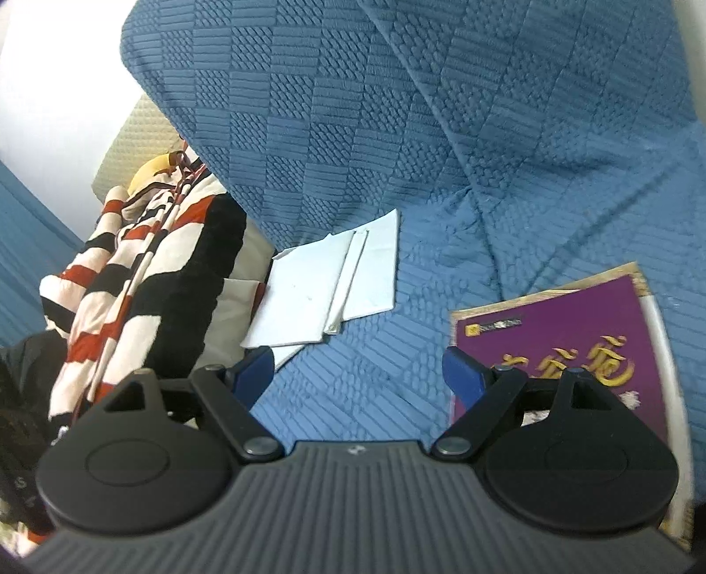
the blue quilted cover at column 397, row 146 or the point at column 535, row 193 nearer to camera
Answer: The point at column 535, row 193.
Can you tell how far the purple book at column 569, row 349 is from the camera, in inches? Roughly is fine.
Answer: Approximately 7 in.
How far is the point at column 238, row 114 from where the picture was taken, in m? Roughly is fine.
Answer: Approximately 0.38 m.
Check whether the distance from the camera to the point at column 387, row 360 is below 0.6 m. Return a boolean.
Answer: True
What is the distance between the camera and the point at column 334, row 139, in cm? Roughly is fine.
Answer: Approximately 39 cm.
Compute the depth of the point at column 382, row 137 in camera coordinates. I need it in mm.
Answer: Approximately 374 mm.
